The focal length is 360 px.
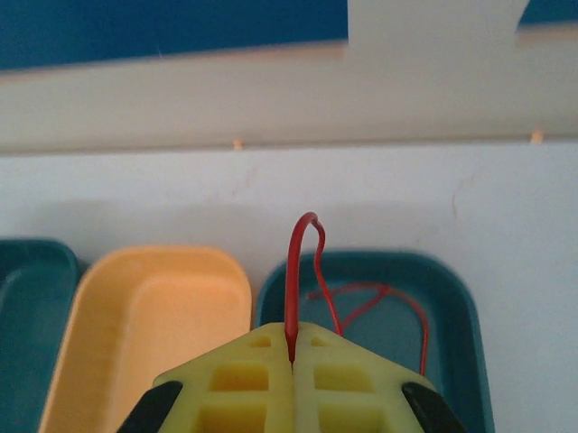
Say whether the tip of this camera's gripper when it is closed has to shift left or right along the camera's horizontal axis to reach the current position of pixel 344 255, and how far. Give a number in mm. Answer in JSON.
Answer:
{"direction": "right", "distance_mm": 45}

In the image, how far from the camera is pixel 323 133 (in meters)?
0.404

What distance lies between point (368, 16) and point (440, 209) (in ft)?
0.626

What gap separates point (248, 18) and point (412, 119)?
0.193 m

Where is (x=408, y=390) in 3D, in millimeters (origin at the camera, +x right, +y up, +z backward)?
(21, -30, -61)

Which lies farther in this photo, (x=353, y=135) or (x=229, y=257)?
(x=353, y=135)

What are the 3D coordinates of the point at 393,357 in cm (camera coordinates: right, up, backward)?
(9.2, -12.2, -30.6)

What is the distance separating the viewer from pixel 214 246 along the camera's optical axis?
0.380 meters

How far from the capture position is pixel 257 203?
1.278 feet

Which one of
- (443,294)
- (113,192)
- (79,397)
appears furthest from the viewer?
(113,192)

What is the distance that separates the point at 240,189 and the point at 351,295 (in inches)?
6.61

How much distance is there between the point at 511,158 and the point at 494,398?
22.8cm

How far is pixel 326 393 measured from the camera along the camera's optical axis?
61 mm

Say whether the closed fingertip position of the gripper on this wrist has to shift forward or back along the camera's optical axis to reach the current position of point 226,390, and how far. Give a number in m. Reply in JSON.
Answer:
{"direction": "back", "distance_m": 0.020}

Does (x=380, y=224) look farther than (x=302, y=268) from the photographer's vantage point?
Yes

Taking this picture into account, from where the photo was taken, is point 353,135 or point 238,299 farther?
point 353,135

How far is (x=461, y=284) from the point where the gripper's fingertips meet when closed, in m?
0.210

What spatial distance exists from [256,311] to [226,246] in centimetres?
11.4

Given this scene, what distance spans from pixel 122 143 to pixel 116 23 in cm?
19.6

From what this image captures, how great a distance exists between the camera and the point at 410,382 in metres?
0.064

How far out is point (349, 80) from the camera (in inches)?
12.78

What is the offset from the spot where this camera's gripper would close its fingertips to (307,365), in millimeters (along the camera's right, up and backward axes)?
(3, 4, 24)

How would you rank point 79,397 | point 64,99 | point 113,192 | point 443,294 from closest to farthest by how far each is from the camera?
point 443,294
point 79,397
point 64,99
point 113,192

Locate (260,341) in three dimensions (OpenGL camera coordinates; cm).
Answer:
(-0.6, -2.9, -8.1)

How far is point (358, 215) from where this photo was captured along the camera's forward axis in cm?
36.4

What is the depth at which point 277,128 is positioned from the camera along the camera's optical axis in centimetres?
40.1

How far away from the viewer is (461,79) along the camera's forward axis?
0.313 metres
